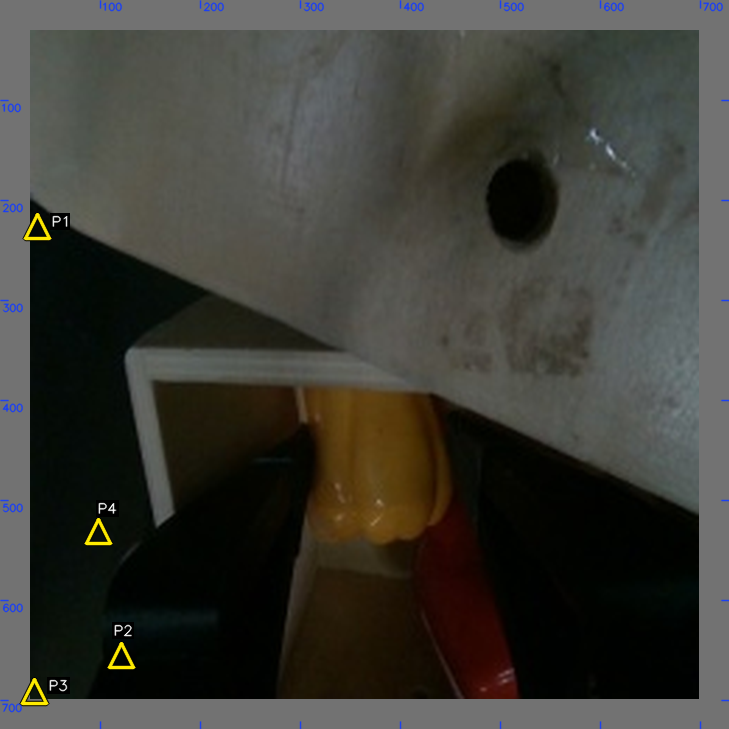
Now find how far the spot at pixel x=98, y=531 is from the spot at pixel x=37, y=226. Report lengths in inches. 4
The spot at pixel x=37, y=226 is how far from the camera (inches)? 7
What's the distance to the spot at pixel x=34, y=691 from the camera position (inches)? 10
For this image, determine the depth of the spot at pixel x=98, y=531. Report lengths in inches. 8
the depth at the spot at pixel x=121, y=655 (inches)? 3
